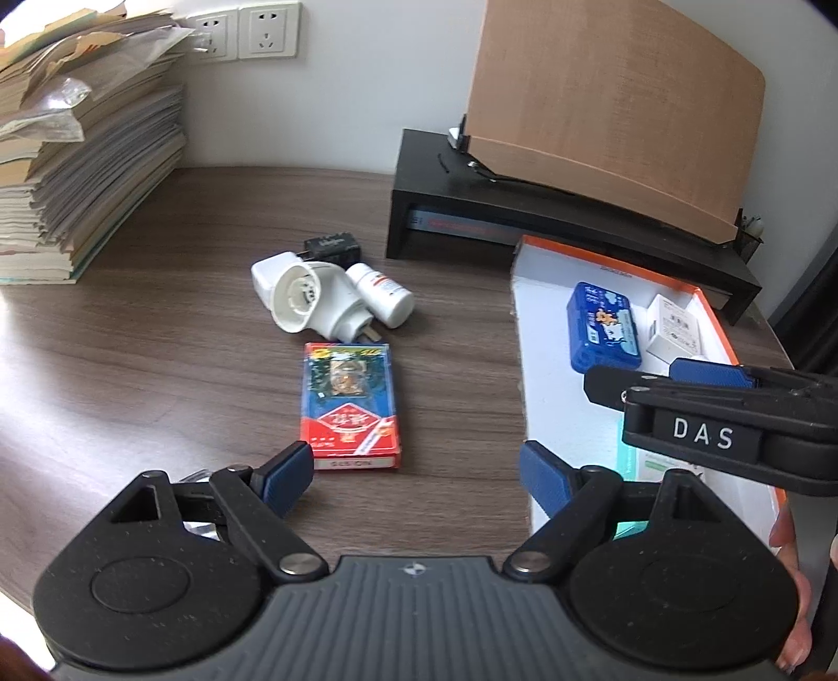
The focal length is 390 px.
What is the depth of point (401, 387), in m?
0.278
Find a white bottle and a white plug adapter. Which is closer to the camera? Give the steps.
White bottle: at (382, 293), depth ~ 29.6 cm
White plug adapter: at (309, 298), depth ~ 26.7 cm
Compare the depths: 26.7 < 29.6
Closer to the camera: white plug adapter
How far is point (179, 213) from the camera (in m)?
0.389
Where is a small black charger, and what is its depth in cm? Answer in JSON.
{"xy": [331, 245], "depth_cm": 34.1}
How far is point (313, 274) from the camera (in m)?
0.254
